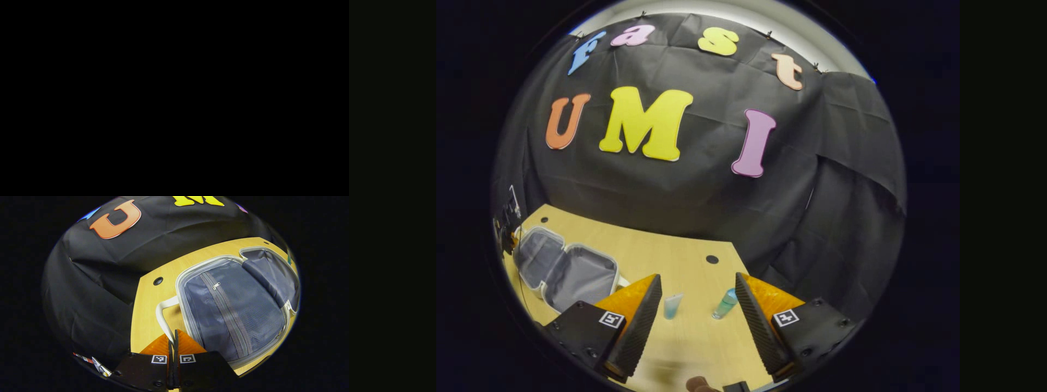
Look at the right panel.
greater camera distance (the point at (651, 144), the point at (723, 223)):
the point at (723, 223)
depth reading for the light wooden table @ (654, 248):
0.709 m
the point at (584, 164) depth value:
0.624 m
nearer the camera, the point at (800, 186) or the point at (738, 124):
the point at (738, 124)
